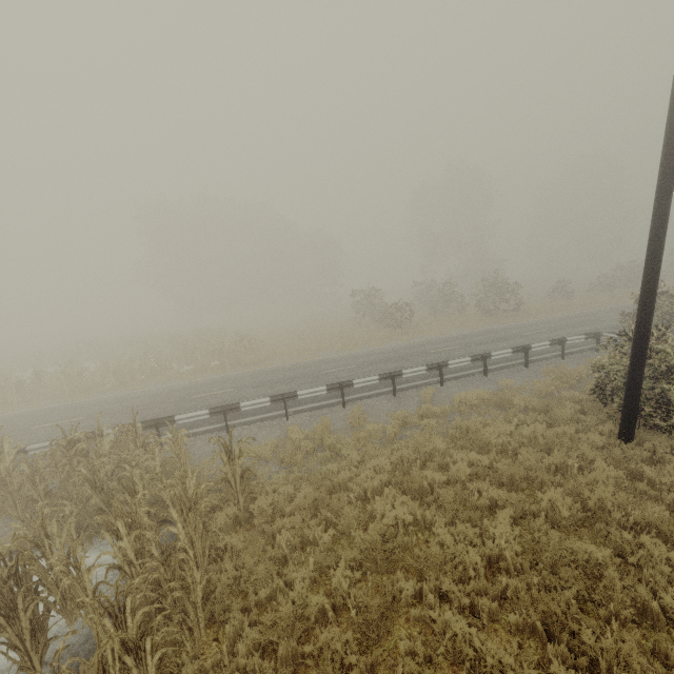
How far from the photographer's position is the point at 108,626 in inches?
151

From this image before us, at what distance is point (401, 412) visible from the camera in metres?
10.4

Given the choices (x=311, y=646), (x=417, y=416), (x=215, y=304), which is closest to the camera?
(x=311, y=646)

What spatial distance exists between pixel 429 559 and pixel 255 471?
4.84 metres

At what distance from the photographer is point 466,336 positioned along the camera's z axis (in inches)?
807

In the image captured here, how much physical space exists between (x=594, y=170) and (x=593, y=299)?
32077mm

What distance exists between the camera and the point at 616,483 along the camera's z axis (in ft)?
22.1

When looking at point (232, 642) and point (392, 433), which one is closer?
point (232, 642)

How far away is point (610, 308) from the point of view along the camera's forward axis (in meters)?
24.5

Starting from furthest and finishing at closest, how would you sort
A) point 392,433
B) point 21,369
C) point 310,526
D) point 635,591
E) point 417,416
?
point 21,369 > point 417,416 > point 392,433 > point 310,526 > point 635,591

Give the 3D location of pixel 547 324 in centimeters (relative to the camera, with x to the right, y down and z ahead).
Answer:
(1303, -75, 2091)

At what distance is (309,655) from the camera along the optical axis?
4266 millimetres

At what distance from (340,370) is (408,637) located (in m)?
11.9

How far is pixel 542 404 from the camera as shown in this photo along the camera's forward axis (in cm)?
962

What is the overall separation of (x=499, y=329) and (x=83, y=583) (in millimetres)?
22205

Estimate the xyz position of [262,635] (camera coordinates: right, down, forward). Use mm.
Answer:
(-988, 3973, 4484)

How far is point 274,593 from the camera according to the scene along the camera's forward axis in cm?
529

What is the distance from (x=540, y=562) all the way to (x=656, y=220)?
663cm

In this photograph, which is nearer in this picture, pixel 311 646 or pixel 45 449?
pixel 311 646

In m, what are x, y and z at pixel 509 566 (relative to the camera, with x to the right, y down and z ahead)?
(2.64, 3.51, 5.16)

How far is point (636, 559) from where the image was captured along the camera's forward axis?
16.4ft

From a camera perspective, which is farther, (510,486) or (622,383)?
(622,383)
